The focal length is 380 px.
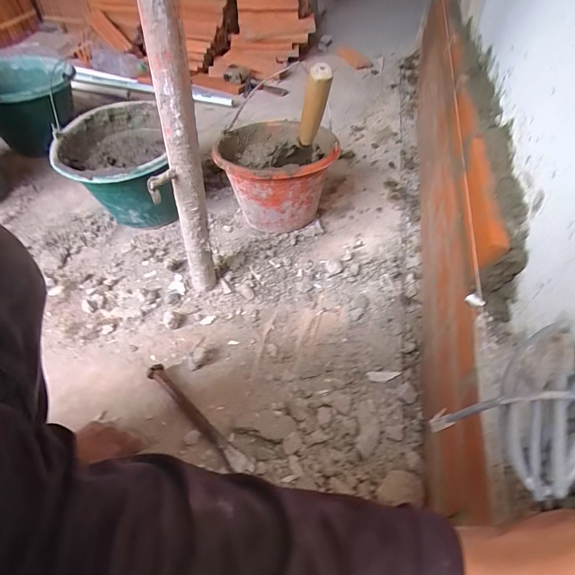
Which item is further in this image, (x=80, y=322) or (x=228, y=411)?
(x=80, y=322)

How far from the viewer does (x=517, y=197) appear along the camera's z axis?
0.43m

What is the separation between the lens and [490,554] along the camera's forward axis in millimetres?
176

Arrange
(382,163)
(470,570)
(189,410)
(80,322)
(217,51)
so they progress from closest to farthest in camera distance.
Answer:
1. (470,570)
2. (189,410)
3. (80,322)
4. (382,163)
5. (217,51)

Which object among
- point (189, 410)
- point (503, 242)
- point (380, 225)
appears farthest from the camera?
point (380, 225)

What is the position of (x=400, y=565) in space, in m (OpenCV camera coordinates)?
(0.053, 0.131, 0.178)

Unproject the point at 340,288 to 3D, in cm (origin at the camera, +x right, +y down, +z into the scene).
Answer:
(9.9, 0.2, 70.0)

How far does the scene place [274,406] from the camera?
21.63 inches

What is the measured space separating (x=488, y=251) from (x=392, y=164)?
648mm

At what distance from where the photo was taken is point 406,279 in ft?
2.35

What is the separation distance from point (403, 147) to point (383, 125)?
0.14 m

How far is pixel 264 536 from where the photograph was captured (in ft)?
0.64

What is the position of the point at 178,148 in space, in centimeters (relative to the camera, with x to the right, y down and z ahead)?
(-13.8, -17.6, 47.6)

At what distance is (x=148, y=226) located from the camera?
2.681ft

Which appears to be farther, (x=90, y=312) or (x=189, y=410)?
(x=90, y=312)

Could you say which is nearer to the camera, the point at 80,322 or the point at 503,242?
the point at 503,242

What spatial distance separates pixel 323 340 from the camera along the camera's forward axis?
626 millimetres

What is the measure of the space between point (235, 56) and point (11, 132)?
82.7cm

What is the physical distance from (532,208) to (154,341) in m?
0.56

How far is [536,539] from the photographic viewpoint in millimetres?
174

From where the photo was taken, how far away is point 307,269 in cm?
73.0

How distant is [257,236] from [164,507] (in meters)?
0.61

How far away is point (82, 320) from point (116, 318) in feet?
0.20
